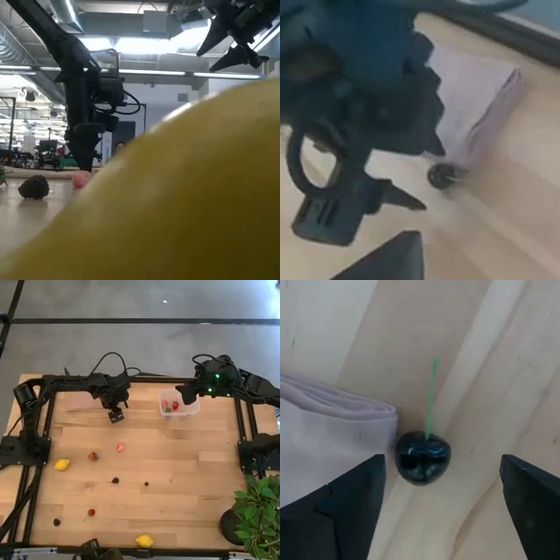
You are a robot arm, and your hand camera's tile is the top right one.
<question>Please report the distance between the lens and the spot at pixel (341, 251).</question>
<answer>It's roughly 19.5 inches from the lens.</answer>
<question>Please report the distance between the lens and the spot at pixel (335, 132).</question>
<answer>It's roughly 14.3 inches from the lens.</answer>
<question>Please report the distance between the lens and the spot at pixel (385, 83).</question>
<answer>It's roughly 12.4 inches from the lens.</answer>
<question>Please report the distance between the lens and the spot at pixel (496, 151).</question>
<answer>It's roughly 18.3 inches from the lens.</answer>
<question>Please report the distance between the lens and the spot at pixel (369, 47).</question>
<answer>It's roughly 11.8 inches from the lens.</answer>
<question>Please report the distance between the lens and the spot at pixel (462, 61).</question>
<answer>It's roughly 20.9 inches from the lens.</answer>
